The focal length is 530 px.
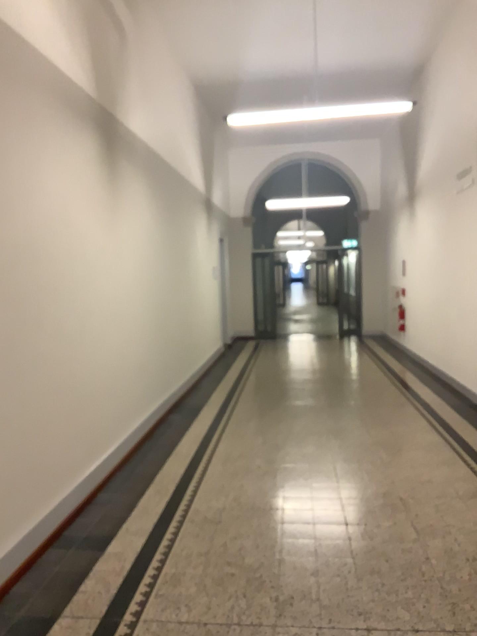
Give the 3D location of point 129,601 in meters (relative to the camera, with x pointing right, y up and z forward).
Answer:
(-0.52, -1.39, 2.56)

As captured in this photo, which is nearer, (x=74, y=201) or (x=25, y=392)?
(x=25, y=392)

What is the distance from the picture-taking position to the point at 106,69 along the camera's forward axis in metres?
4.49

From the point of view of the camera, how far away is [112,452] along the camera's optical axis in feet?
14.2

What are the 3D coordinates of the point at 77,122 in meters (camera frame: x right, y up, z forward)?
(-1.16, 1.37, 3.84)

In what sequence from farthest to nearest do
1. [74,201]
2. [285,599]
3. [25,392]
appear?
[74,201] > [25,392] > [285,599]

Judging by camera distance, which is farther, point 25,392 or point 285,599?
point 25,392

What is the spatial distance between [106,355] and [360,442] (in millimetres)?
2350

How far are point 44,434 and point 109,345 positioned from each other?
50.5 inches

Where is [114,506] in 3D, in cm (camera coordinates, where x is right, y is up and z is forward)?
(-83, -132, 360)

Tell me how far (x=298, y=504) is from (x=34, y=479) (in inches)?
66.1

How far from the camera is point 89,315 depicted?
3945 millimetres

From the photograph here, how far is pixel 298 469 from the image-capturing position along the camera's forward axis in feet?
13.7

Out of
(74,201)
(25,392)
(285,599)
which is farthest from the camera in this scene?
(74,201)

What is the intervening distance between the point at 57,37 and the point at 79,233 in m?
1.31

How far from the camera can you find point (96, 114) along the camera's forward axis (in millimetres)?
4250

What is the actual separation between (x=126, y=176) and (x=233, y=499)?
297cm

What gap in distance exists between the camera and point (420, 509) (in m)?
3.44

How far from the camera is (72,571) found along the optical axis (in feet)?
9.26

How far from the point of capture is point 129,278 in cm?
493

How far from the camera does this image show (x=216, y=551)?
9.83ft

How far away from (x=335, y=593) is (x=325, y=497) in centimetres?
110
